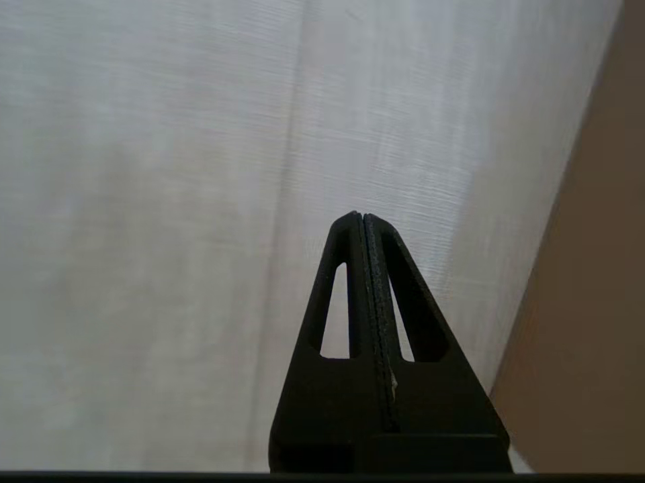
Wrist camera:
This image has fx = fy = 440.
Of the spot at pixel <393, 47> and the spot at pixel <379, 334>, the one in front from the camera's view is the spot at pixel <379, 334>.
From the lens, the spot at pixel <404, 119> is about 24.4 cm away.
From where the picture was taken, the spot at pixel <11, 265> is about 23.3 cm away.
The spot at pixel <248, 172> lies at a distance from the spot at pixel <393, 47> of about 10.4 cm.
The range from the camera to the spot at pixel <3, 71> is 21.4 cm.
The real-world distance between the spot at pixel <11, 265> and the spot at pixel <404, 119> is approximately 22.9 cm.
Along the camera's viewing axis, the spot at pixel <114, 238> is 23.7 cm out.
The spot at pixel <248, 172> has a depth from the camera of 23.8 cm.
